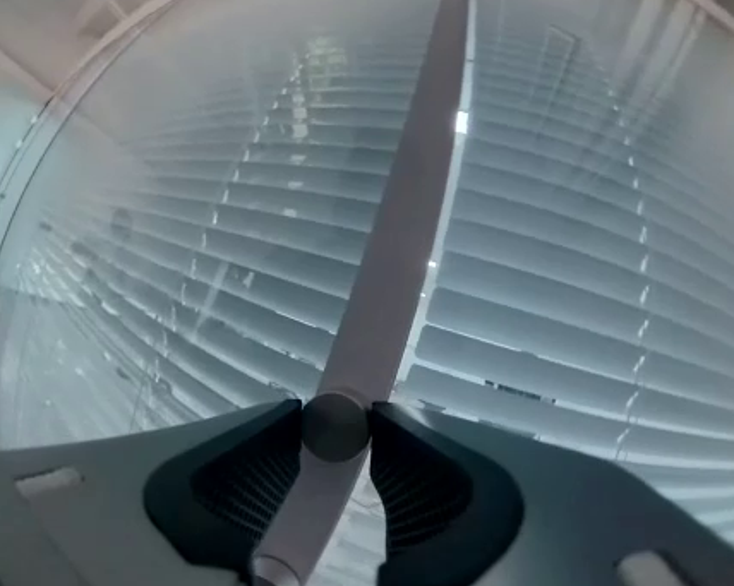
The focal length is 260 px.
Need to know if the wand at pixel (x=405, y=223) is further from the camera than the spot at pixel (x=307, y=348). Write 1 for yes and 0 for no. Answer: 0
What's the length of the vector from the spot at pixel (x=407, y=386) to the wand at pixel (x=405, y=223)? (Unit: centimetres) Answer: 9.1 centimetres
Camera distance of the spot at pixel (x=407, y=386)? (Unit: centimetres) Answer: 14.6 centimetres
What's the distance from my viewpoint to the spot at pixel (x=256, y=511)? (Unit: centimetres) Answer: 7.1 centimetres
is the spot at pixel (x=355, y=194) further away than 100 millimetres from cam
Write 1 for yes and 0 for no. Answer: 1
